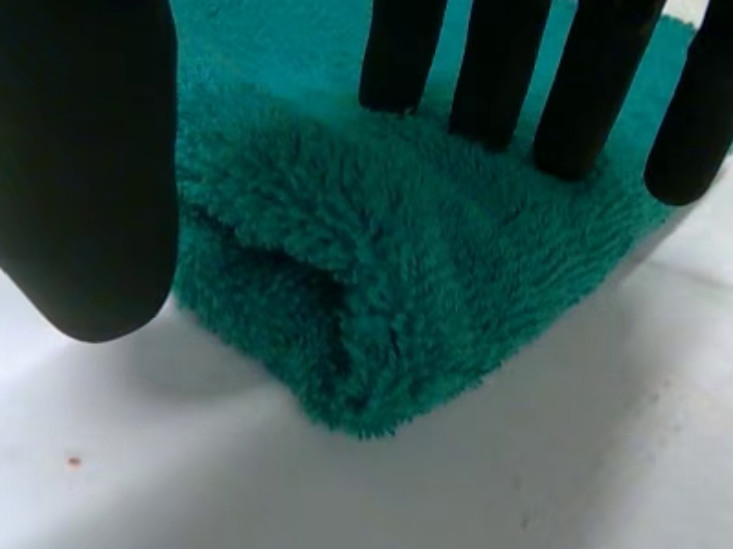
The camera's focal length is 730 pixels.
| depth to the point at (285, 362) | 13 centimeters |
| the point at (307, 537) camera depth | 11 centimeters |
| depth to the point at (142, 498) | 11 centimeters |
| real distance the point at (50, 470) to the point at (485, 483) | 7 centimeters |
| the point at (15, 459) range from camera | 11 centimeters |
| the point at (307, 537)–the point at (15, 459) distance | 4 centimeters |
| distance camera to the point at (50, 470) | 11 centimeters |
